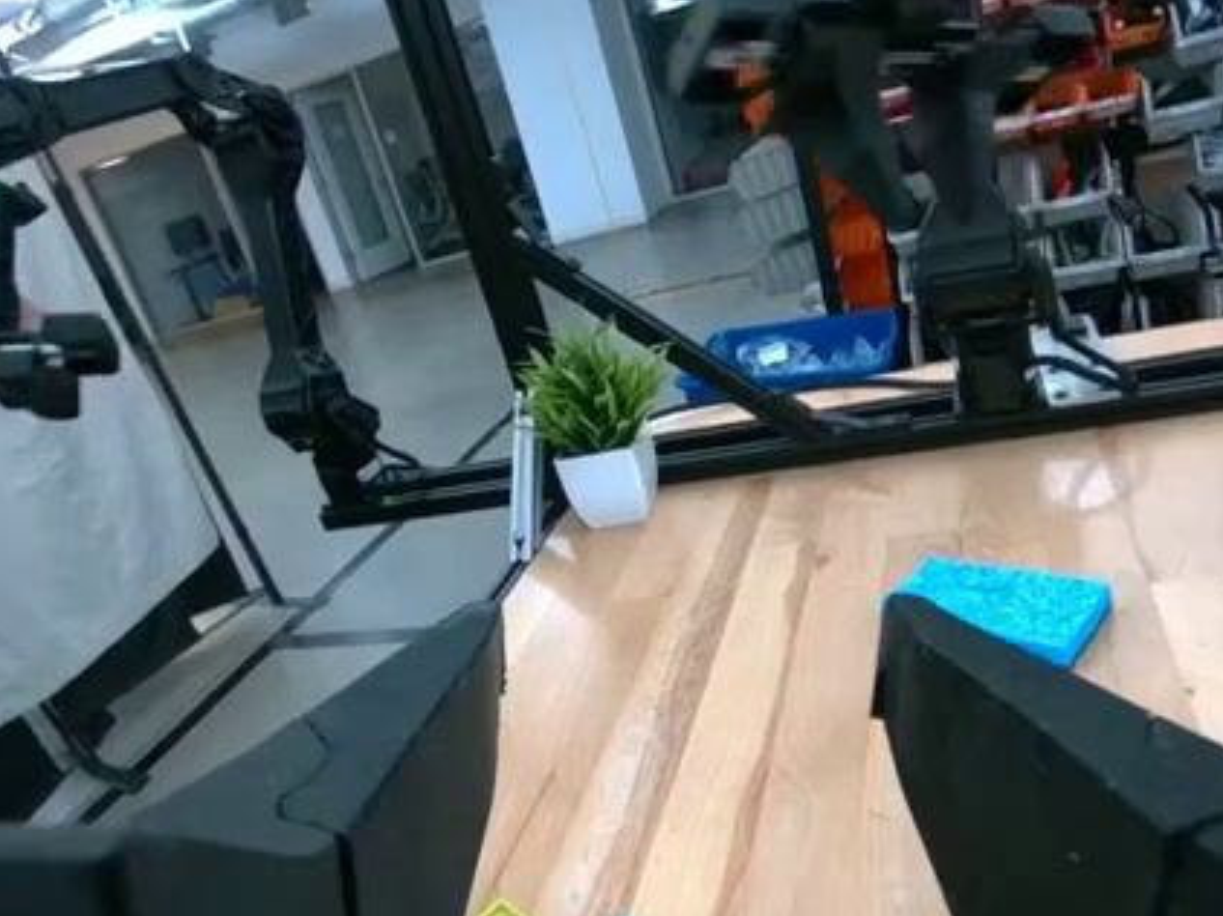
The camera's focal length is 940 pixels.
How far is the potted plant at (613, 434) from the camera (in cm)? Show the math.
Physical size ≈ 15.3 cm
Edges: (580, 335), (641, 519)
Size in pixels = √((641 − 580)² + (519 − 335)²) = 194 px
Distance = focal length × physical size ÷ size in pixels = 940 × 15.3 ÷ 194 = 74.1 cm
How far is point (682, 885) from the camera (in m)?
0.409
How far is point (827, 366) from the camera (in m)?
2.309
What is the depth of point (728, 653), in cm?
55.8
